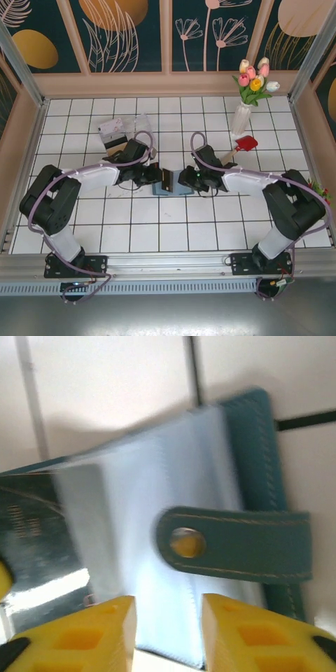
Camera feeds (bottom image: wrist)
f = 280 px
- Depth-wise, which is further back, the snap strap at (240, 545) or the point at (103, 493)?
- the point at (103, 493)
- Find out if the point at (310, 545) is farther than 4.5 centimeters from the camera
Reply YES or NO.
- YES
- What depth does the camera see the point at (66, 546) at?
- 11.6 centimeters
- Distance from the snap strap at (240, 545) to the point at (40, 485)?
- 8.1 centimeters
- which one is more distant the point at (94, 476) or the point at (324, 597)
- the point at (94, 476)
- I want to know how far the point at (159, 500) is from the camera.
- 10.5 centimeters
- Please determine how far apart the point at (103, 493) and the point at (324, 597) are.
- 9.1 centimeters
- depth from camera for the point at (40, 485)
- 11.1 centimeters
